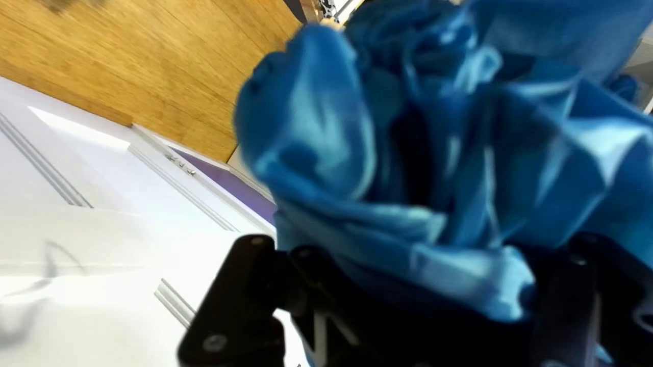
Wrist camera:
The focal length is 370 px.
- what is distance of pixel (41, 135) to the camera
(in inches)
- 29.5 in.
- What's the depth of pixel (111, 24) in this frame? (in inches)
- 45.6 in.
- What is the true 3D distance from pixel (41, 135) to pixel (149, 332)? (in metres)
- 0.575 m.
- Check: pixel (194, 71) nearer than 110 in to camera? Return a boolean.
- True
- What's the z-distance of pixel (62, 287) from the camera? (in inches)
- 15.2 in.
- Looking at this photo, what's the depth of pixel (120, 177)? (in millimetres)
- 827 mm.
